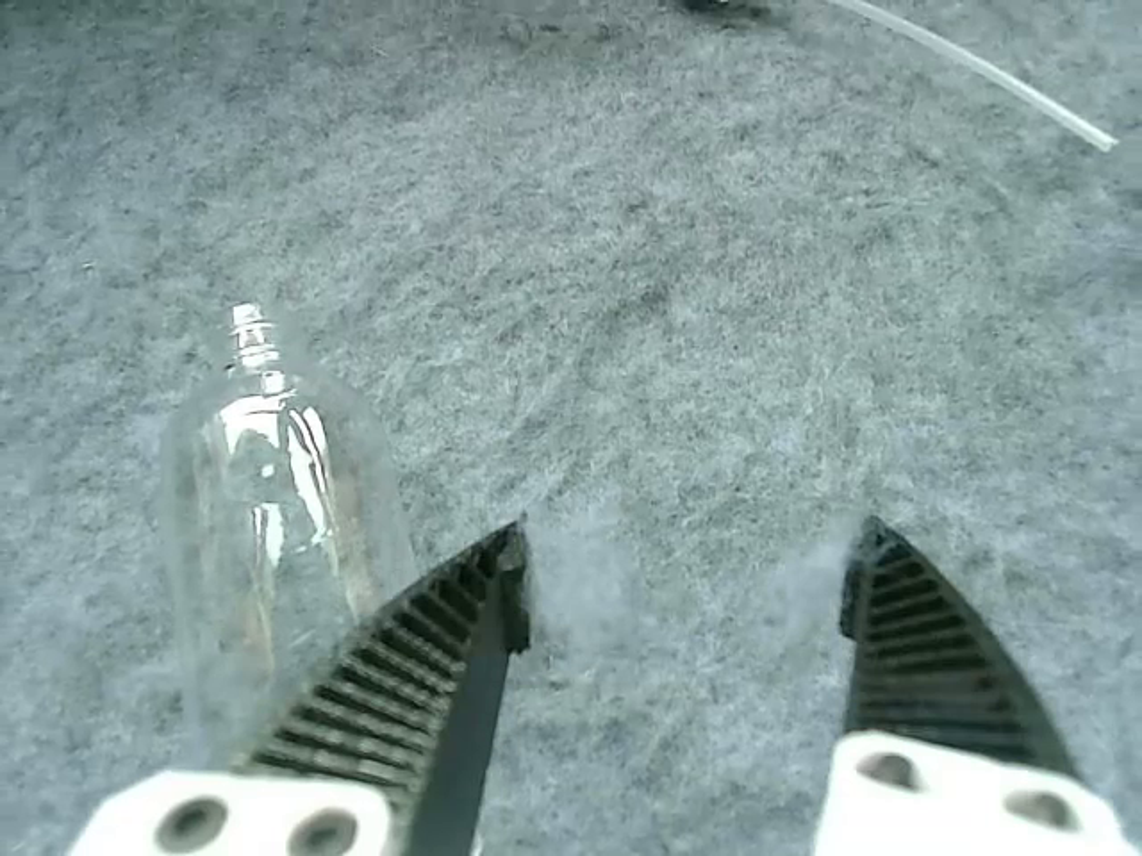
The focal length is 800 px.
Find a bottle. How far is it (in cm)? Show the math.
Pixel: (282, 516)
Endpoints: (167, 542), (403, 517)
Size in the image = √((403 - 167)² + (542 - 517)²) = 237 px
Actual size ≈ 5.1 cm
Depth = focal length · actual size / size in the image = 800 · 5.1 / 237 = 17.2 cm
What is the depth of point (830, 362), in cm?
17.8
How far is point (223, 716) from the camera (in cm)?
15.9
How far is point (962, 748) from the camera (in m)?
0.09
